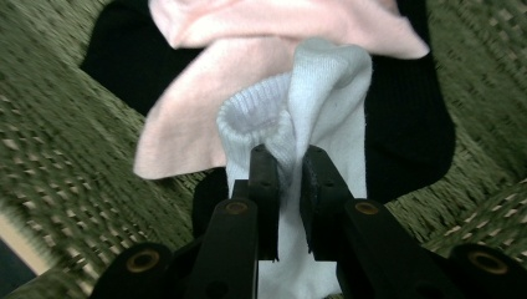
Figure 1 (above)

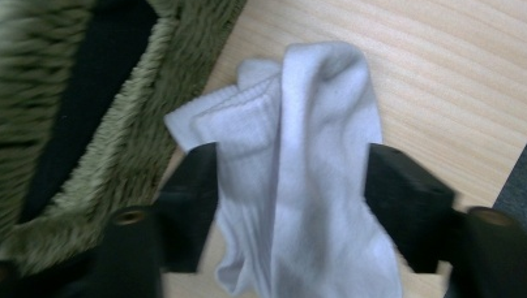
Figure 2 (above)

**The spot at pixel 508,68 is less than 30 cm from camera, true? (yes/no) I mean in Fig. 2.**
yes

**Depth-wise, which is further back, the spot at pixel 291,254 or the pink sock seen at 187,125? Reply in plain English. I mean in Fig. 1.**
The more distant is the pink sock seen at 187,125.

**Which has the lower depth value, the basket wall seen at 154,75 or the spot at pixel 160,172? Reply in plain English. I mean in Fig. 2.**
the basket wall seen at 154,75

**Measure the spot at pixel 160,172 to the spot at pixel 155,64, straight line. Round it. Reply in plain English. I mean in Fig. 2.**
approx 8 cm

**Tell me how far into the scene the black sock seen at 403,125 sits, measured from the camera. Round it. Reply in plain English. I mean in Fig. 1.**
The depth is 16 cm.

